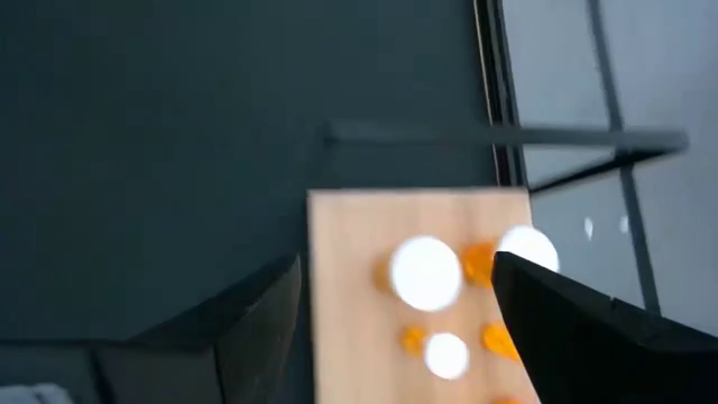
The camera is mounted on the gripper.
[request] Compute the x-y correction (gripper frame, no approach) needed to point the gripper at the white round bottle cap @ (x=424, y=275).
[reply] Right: 2.9 cm, down: 6.6 cm.
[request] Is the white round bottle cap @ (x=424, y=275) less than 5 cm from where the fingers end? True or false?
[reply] False.
